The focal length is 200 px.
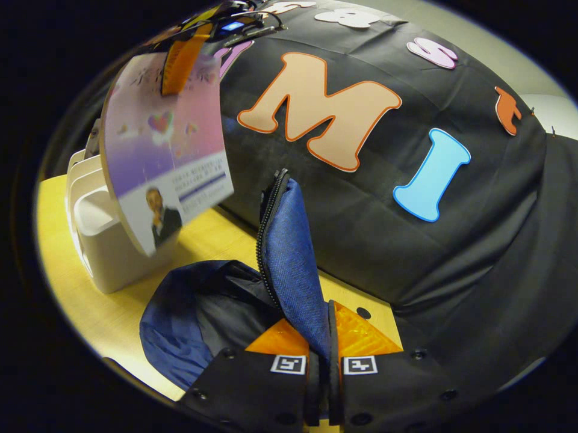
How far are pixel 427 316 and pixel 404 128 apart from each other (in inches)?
30.91

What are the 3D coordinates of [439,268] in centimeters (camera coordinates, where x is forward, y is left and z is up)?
(47.6, -49.1, -20.0)

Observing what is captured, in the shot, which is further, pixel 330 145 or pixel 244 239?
pixel 244 239

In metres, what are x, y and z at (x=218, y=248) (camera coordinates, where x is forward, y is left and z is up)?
(0.511, 0.202, -0.097)

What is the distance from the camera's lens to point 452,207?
426mm

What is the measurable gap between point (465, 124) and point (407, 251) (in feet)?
1.723

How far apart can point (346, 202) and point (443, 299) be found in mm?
578

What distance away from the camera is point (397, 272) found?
1.732 ft

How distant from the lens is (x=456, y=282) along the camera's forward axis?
461 millimetres

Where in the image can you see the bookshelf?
[106,246]

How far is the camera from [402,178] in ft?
1.504

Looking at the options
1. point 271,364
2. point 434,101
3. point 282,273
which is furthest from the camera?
point 434,101

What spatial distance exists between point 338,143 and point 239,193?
13.86 inches

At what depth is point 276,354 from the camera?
0.210ft

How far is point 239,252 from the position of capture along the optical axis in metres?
0.541

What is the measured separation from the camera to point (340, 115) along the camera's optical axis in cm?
44.1

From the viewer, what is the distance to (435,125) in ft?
1.248

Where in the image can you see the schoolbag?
[193,319]

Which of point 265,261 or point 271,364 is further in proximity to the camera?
point 265,261
